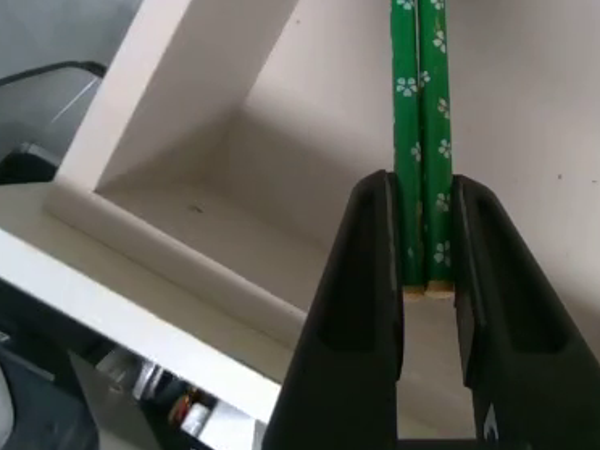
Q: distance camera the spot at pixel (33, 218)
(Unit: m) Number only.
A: 0.238
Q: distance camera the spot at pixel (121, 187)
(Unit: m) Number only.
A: 0.279
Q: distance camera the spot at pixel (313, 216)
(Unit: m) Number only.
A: 0.382
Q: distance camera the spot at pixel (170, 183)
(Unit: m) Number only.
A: 0.337
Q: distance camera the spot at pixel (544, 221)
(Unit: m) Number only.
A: 0.360
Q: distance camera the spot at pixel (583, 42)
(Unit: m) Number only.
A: 0.342
